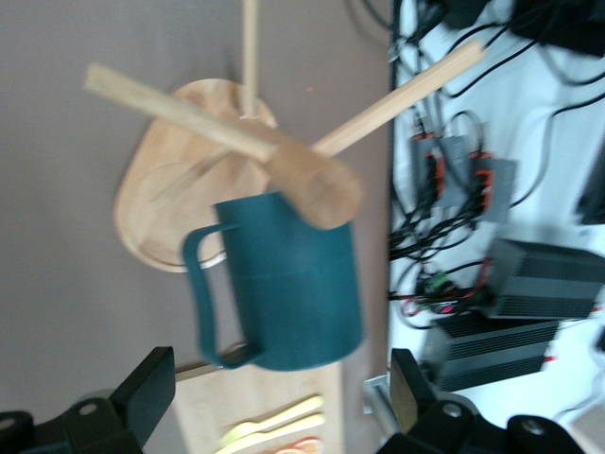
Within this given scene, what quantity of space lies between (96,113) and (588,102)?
0.66m

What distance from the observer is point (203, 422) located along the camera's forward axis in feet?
1.69

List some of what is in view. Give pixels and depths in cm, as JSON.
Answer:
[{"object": "teal cup", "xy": [288, 284], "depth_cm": 18.7}]

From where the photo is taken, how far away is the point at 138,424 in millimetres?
119

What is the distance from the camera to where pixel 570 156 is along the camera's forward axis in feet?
1.88

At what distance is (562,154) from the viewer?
22.31 inches

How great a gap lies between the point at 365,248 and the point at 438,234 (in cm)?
10.8

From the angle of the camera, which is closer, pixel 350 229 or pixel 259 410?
pixel 350 229

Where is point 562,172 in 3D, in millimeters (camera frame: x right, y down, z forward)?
(412, -94, 582)

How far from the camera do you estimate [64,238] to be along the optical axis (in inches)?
14.91

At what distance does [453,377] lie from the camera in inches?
23.83

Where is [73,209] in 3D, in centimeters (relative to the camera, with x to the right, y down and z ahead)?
(-23.7, -2.2, 37.1)

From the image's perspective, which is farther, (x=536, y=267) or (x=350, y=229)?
(x=536, y=267)

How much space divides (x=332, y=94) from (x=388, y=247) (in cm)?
22.5

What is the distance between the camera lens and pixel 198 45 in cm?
35.1

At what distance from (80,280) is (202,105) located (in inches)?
9.19

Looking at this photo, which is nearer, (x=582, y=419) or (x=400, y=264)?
(x=400, y=264)

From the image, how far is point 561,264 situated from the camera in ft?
1.90
